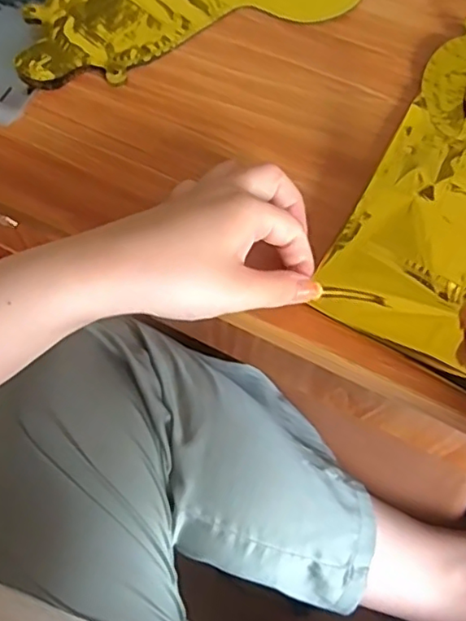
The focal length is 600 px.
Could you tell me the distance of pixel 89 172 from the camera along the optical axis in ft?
1.38

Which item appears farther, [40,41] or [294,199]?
[40,41]

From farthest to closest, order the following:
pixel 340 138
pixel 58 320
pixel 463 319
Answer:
pixel 340 138 > pixel 463 319 > pixel 58 320

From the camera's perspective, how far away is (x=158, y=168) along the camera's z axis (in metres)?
0.42

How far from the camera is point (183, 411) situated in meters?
0.49

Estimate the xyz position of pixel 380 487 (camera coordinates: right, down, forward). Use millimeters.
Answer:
(146, 175, 619)

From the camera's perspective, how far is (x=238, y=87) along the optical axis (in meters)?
0.43

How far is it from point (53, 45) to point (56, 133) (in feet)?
0.24

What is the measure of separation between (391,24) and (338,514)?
1.309 feet

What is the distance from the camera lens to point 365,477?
624 mm

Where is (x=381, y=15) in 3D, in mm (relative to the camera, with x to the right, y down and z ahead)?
(114, -229, 449)

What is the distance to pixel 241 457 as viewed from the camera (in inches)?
19.80

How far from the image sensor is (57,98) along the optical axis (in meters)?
0.41

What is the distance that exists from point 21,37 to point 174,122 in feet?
0.46

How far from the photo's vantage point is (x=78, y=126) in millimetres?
415

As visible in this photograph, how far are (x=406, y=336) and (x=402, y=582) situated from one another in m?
0.30

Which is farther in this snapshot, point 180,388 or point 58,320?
point 180,388

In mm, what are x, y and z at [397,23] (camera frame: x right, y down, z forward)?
(126, -220, 445)

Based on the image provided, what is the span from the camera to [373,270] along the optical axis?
1.146ft

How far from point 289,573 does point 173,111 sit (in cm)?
38.3

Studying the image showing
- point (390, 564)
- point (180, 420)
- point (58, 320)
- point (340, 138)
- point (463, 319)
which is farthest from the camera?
point (390, 564)

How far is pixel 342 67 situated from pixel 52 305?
28.3 centimetres

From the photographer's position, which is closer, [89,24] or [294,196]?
[294,196]
